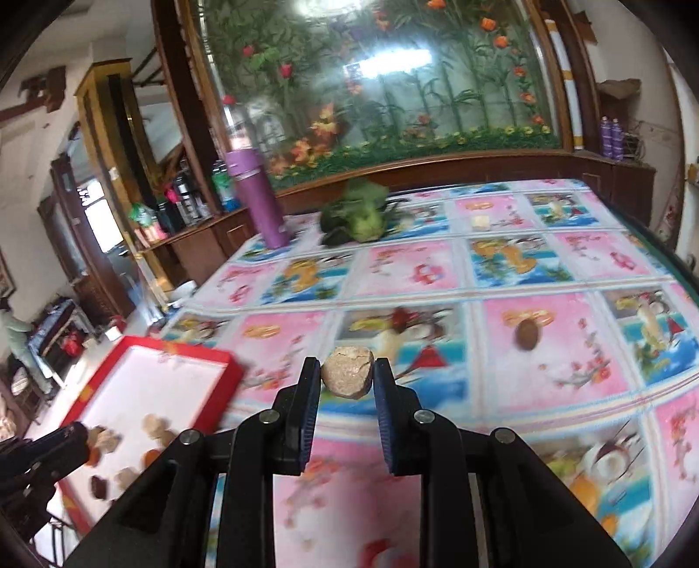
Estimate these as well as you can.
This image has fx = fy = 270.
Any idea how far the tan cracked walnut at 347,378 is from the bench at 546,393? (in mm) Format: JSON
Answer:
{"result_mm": 152}
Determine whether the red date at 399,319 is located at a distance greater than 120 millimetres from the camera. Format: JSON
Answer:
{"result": true}
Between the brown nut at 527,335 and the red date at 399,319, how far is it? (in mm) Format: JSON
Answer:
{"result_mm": 120}
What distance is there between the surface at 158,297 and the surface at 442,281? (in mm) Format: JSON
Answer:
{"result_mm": 2285}
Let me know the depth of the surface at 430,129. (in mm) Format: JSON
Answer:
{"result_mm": 1063}
